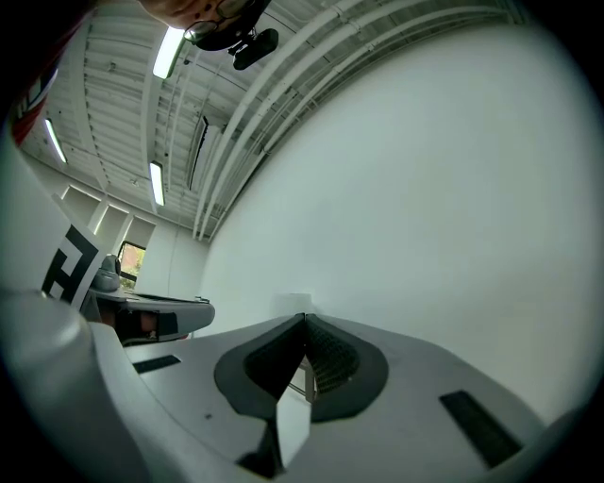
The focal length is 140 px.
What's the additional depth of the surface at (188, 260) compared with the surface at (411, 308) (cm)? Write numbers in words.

Three hundred three centimetres

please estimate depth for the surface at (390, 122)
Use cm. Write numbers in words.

Thirty-four centimetres

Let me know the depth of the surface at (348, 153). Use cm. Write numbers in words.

Forty-four centimetres

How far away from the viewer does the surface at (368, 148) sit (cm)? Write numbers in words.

Thirty-eight centimetres

